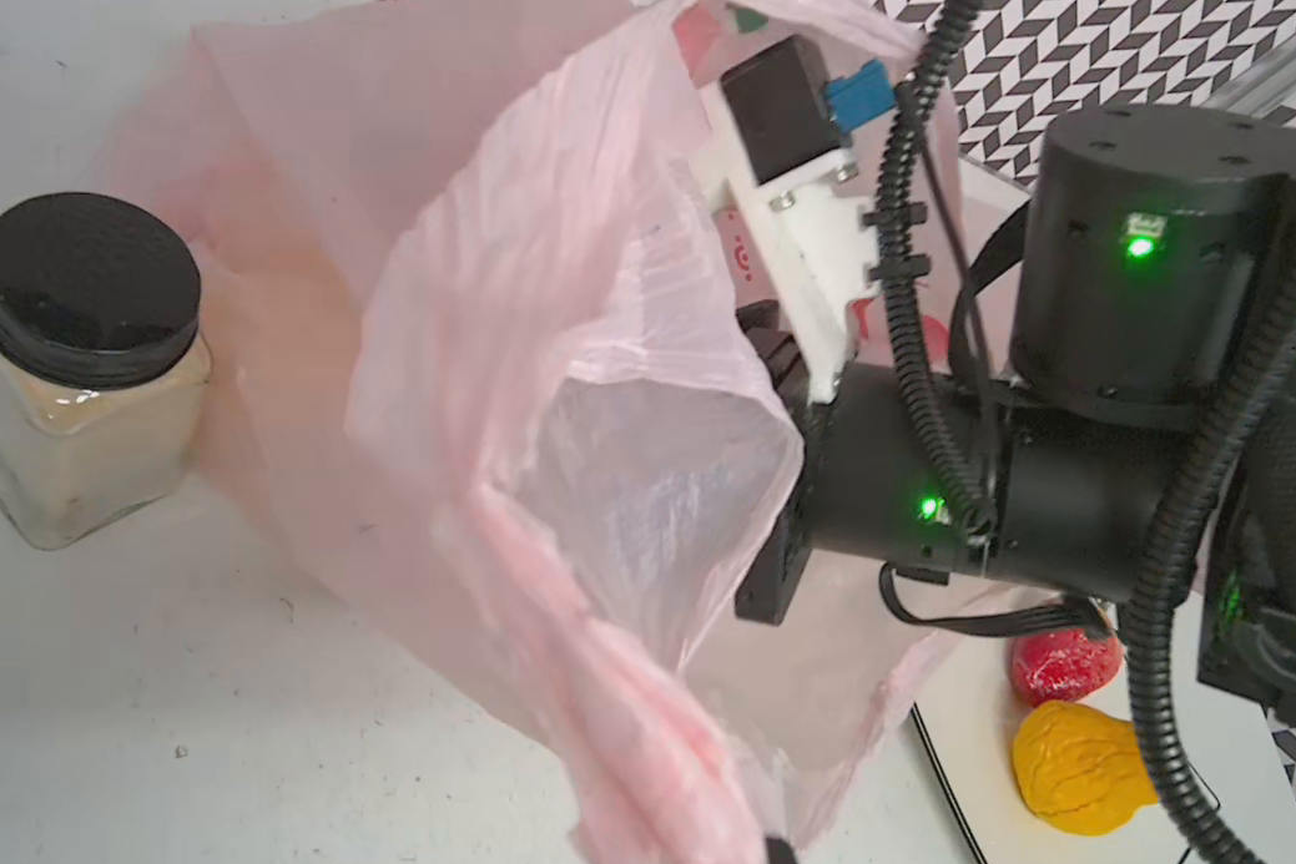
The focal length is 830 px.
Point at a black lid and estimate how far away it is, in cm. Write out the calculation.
Position in the image: (84, 279)
Edge pixels: (58, 383), (117, 200)
Size in pixels = √((117 − 58)² + (383 − 200)²) = 192 px
Actual size ≈ 4.3 cm
Distance = focal length × actual size ÷ size in pixels = 830 × 4.3 ÷ 192 = 18.6 cm
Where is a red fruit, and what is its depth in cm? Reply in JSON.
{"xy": [1065, 663], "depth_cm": 48.5}
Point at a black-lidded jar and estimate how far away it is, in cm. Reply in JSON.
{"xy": [84, 362], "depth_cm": 18.8}
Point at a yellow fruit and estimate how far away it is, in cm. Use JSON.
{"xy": [1082, 778], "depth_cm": 43.7}
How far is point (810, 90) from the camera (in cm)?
23.0
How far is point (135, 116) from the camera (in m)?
0.325
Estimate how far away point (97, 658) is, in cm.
24.9
